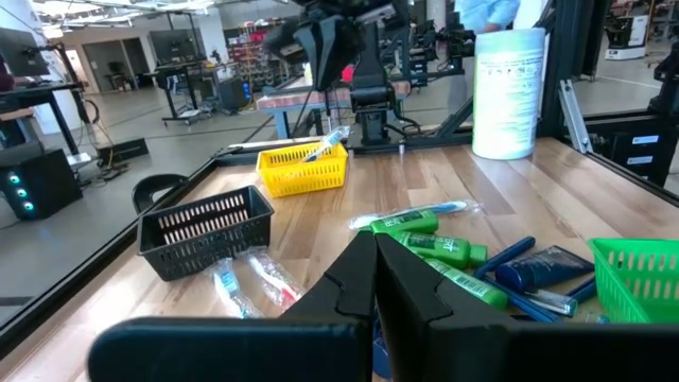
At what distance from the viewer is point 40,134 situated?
3.87 meters

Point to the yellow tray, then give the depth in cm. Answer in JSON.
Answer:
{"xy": [302, 169], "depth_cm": 56.9}

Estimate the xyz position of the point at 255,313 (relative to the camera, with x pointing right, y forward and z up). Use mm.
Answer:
(-84, 331, -115)

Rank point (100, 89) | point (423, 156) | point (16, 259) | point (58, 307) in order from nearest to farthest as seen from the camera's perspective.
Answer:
point (58, 307)
point (423, 156)
point (16, 259)
point (100, 89)

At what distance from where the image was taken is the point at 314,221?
50.1 cm

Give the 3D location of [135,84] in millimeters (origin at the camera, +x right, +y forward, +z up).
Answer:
(-2830, 4670, 1510)

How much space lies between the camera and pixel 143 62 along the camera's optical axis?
458.4 centimetres

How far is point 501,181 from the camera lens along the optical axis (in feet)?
1.79

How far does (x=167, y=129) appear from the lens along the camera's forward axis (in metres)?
4.98

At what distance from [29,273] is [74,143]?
218.0 centimetres

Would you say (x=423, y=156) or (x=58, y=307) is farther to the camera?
(x=423, y=156)

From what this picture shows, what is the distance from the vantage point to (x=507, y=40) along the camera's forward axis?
0.55m

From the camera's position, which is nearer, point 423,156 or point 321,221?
point 321,221

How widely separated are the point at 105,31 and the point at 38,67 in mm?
1343

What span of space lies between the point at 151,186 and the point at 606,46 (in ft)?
18.96

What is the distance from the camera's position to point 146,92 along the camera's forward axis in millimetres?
5129

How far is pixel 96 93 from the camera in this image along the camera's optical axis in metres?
4.73

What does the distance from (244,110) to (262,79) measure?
2.445ft
